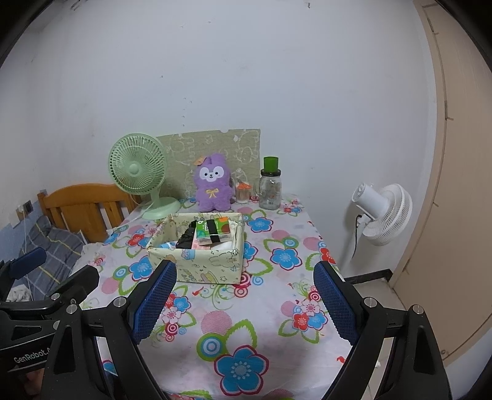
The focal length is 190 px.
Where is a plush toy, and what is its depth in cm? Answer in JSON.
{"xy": [212, 174], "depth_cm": 67.9}
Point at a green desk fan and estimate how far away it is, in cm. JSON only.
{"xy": [137, 164], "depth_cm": 51.3}
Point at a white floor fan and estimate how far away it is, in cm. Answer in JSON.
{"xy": [386, 207], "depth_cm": 62.3}
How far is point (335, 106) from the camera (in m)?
0.636
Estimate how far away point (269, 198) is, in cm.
67.5
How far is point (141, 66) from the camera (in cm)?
52.7
